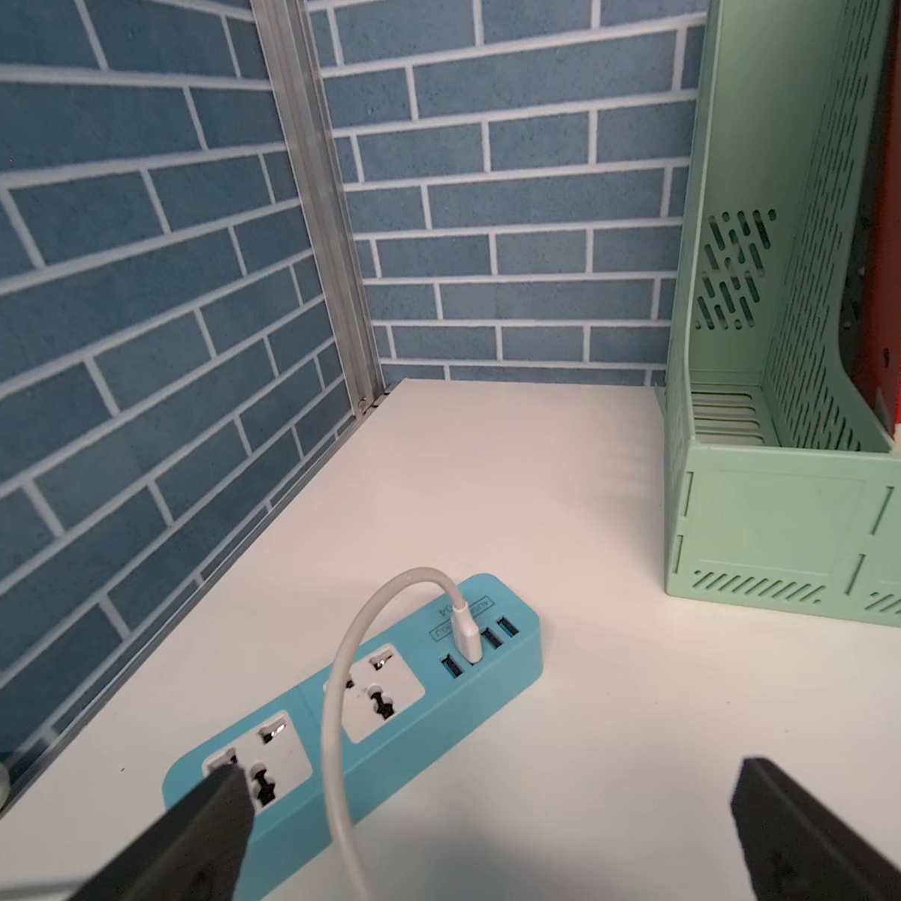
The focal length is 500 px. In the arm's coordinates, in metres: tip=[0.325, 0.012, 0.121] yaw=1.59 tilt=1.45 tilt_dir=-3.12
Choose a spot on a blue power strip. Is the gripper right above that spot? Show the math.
Blue power strip: at (435, 726)
Spot straight below the gripper: below the image
Gap right in the image ≈ -0.029 m
Gap up in the image ≈ 0.070 m
Image right, in the arm's axes = (cos(yaw), sin(yaw)) = (cos(1.59), sin(1.59)) = (-0.019, 1.000)
Image up, in the arm's axes = (-sin(yaw), cos(yaw)) = (-1.000, -0.019)
Move = gap right × image right + gap up × image up = -0.029 × (-0.019, 1.000) + 0.070 × (-1.000, -0.019) = (-0.069, -0.030) m
Goal = tip + move = (0.325, 0.012) + (-0.069, -0.030) = (0.256, -0.018) m
Length of the move = √((-0.069)² + (-0.030)²) = 0.075 m
Lined up (within 0.02 m)? 0.075 ≥ 0.02, so no
